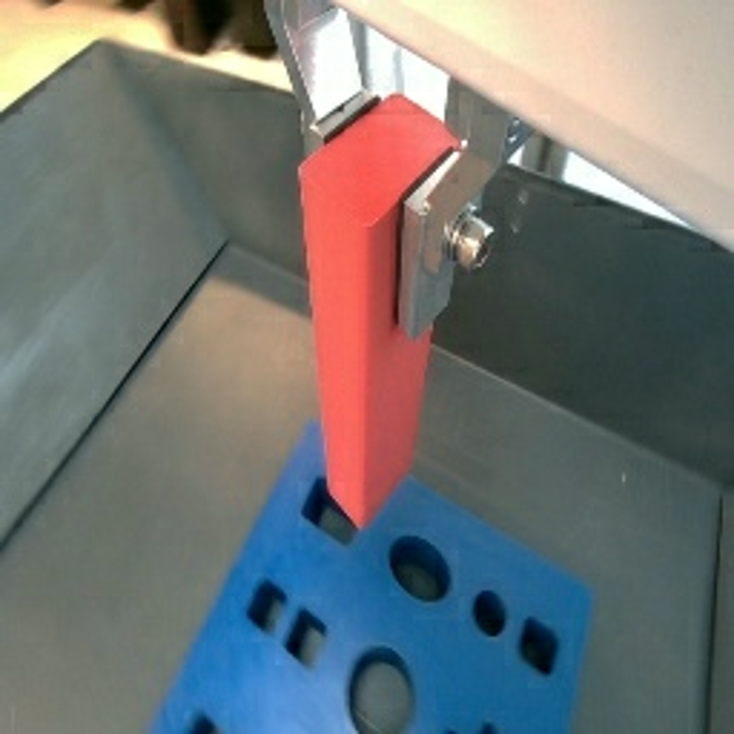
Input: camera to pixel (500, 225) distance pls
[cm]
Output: Close to 37.5 cm.
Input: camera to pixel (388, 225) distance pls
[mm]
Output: I'd say 114 mm.
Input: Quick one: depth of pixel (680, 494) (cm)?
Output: Around 37.8 cm.
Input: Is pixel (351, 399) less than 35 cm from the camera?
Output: Yes
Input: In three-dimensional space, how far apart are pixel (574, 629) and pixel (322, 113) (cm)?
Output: I get 29.1 cm.
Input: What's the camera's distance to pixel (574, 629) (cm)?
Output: Around 29.1 cm.
